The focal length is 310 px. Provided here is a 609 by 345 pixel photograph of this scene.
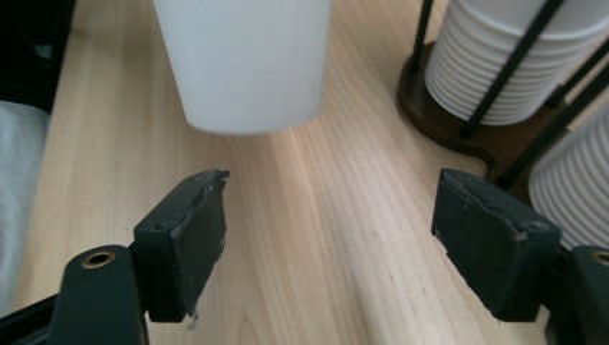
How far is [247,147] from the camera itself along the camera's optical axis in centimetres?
21.7

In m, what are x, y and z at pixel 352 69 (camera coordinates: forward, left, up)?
(0.249, -0.039, 0.082)

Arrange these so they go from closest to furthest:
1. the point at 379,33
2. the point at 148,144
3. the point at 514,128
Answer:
the point at 514,128 < the point at 148,144 < the point at 379,33

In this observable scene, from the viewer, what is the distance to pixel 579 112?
12.7 centimetres

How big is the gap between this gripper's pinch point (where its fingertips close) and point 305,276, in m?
0.08

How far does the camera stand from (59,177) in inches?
8.44

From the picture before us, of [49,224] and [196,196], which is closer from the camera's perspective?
[196,196]

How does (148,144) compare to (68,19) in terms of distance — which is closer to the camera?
(148,144)

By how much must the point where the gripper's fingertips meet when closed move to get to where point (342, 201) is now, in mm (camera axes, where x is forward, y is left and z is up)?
(79, -15, -12)

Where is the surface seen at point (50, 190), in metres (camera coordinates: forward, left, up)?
(0.210, 0.171, -0.012)

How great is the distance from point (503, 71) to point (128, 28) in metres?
0.31

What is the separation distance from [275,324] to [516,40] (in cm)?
18.3

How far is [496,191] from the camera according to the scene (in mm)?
82

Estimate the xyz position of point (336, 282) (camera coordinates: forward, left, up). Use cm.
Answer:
(16.8, -1.8, -5.9)

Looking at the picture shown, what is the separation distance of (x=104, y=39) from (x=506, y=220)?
1.139 feet

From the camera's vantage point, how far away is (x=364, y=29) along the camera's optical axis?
0.896ft

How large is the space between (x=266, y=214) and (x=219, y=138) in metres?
0.07

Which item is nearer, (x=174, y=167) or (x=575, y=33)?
(x=575, y=33)

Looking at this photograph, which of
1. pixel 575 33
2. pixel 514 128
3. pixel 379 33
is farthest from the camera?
pixel 379 33

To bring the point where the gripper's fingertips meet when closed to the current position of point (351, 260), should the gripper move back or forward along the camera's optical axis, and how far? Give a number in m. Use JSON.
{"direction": "forward", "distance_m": 0.061}

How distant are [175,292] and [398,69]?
0.23 meters

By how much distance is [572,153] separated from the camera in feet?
0.47

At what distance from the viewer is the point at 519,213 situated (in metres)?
0.07

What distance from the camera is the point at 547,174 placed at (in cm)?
15.9

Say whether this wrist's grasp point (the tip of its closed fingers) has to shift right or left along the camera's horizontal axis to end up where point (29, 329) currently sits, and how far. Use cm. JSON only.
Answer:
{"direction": "left", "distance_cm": 5.9}

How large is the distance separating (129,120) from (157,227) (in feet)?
0.68

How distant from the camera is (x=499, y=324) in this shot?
153 mm
